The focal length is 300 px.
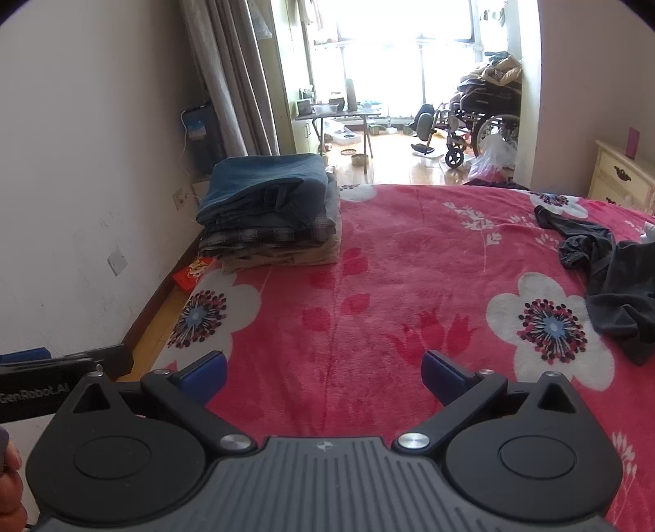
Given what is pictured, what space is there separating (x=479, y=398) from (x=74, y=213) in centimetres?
121.6

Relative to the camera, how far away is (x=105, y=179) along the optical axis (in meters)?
0.91

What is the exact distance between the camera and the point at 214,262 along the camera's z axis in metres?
0.62

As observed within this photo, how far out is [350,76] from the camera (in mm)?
2584

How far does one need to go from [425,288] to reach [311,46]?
2.50 metres

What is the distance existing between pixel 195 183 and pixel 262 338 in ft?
4.32

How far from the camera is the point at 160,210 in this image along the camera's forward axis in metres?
1.26

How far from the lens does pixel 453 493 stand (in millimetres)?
41

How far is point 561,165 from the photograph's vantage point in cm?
127.8

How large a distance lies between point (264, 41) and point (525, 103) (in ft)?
5.25

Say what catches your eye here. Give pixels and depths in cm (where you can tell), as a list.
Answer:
- red blanket (369, 254): 56.7 cm
- dark loose garment (614, 278)

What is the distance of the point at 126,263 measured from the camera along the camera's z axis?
107.9 cm

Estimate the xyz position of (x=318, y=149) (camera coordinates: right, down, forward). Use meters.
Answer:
(-0.073, -1.091, 2.370)

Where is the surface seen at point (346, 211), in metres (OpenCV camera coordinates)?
(0.044, -0.160, 0.682)

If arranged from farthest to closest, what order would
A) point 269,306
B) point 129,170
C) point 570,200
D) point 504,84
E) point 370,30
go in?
point 370,30, point 504,84, point 129,170, point 570,200, point 269,306

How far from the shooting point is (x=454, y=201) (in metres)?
0.67

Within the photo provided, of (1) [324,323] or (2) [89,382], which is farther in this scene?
(1) [324,323]

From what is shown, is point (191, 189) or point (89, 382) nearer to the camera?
point (89, 382)
